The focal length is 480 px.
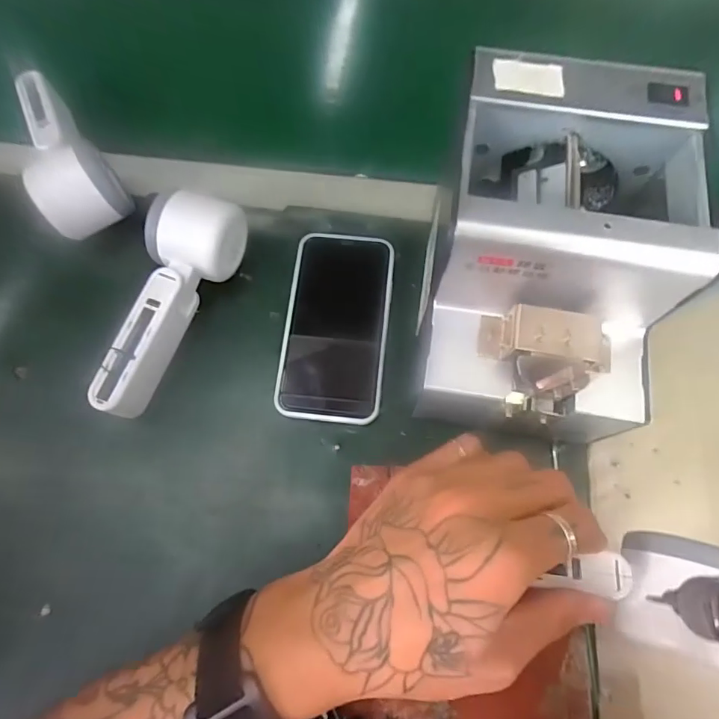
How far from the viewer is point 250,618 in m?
0.222

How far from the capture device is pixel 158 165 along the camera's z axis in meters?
0.386

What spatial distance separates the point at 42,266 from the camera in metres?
0.373

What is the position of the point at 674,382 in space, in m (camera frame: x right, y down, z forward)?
(0.231, 0.017, 0.353)

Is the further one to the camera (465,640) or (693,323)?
(693,323)

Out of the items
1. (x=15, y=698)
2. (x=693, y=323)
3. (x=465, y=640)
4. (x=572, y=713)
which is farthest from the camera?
(x=693, y=323)

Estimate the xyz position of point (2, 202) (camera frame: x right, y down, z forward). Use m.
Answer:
(-0.293, -0.128, 0.395)

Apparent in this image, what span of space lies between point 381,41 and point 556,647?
1.521 m

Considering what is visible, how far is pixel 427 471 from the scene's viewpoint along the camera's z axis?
0.246 m

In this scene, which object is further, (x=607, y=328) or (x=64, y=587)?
(x=64, y=587)

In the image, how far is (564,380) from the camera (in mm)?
260

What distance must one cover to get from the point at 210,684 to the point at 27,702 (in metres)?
0.172

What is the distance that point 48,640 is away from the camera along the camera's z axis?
29.8cm

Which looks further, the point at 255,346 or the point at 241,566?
the point at 255,346

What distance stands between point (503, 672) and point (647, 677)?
142 millimetres

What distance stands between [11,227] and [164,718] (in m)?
0.384

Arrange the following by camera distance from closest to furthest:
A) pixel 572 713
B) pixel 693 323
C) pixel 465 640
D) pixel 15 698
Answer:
1. pixel 465 640
2. pixel 572 713
3. pixel 15 698
4. pixel 693 323

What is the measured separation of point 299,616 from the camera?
213 millimetres

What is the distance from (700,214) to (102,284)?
1.331 ft

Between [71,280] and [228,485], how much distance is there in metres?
0.208

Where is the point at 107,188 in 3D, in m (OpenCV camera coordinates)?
(-0.189, -0.128, 0.360)

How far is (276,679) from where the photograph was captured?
7.92 inches

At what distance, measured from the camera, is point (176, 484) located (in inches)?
13.03
